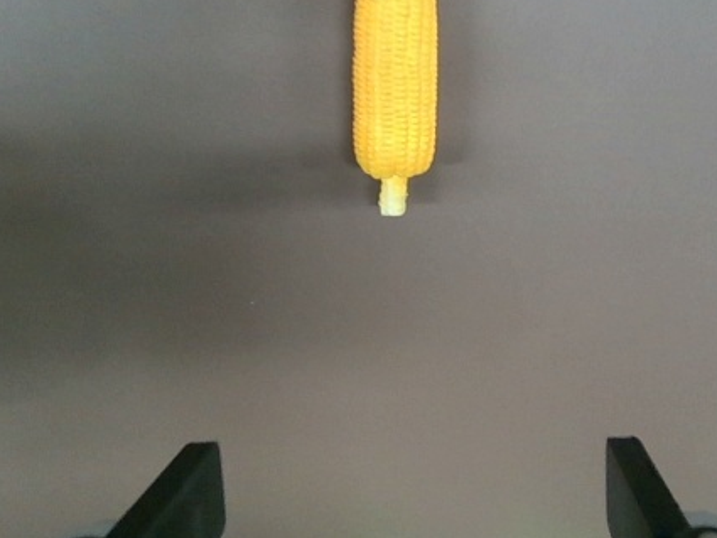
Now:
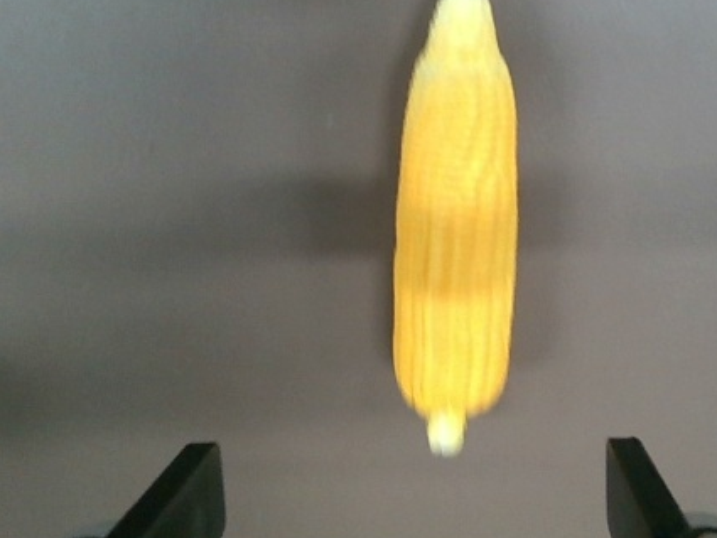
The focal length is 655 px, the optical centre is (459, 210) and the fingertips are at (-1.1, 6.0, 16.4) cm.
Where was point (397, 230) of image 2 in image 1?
[354, 36]
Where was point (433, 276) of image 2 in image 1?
[378, 62]
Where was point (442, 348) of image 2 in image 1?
[387, 117]
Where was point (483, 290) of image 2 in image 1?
[414, 70]
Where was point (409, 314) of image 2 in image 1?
[363, 98]
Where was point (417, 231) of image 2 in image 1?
[366, 30]
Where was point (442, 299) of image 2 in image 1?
[386, 79]
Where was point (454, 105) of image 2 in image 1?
out of view
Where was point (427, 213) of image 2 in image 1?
[373, 14]
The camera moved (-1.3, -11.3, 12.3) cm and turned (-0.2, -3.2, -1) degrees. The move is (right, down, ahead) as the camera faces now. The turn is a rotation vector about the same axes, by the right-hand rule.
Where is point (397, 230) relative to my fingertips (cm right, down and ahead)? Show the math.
Same point in image 1: (354, 36)
Lens distortion: small
Corrected for the turn = (354, 36) rotated by (0.2, 3.2, 1) degrees = (394, 33)
Shift in y = 33 − 230 = -197 px
Pixels from centre = 33 − 210 = -177 px
Depth = (focal length × move down − pixels from centre × move ahead) ÷ shift = (655 × (-11.3) − (-177) × 12.3) ÷ (-197) = (-7401.5 − (-2177.1)) ÷ (-197) = -5224.4 ÷ (-197) = 26.5 cm
Right of the camera = (x − centre x) × depth ÷ focal length = (397 − 459) × 26.5 ÷ 655 = -2.5 cm
Down from the camera = (y − centre y) × depth ÷ focal length = (230 − 210) × 26.5 ÷ 655 = 0.8 cm
From the fingertips = (right, down, depth) − fingertips = (-2.5, 0.8, 26.5) − (-1.1, 6.0, 16.4) = (-1.4, -5.2, 10.1) cm
If I closed now, would that point be between the fingertips? no
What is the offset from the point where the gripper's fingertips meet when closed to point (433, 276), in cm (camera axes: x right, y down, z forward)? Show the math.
Same point in image 1: (378, 62)
Lens distortion: small
Corrected for the turn = (378, 62) rotated by (0.2, 3.2, 1) degrees = (417, 59)
Shift in y = 59 − 276 = -217 px
Pixels from centre = 59 − 210 = -151 px
Depth = (focal length × move down − pixels from centre × move ahead) ÷ shift = (655 × (-11.3) − (-151) × 12.3) ÷ (-217) = (-7401.5 − (-1857.3)) ÷ (-217) = -5544.2 ÷ (-217) = 25.5 cm
Right of the camera = (x − centre x) × depth ÷ focal length = (433 − 459) × 25.5 ÷ 655 = -1.0 cm
Down from the camera = (y − centre y) × depth ÷ focal length = (276 − 210) × 25.5 ÷ 655 = 2.6 cm
From the fingertips = (right, down, depth) − fingertips = (-1.0, 2.6, 25.5) − (-1.1, 6.0, 16.4) = (0.1, -3.4, 9.1) cm
If I closed now, would that point be between the fingertips? no
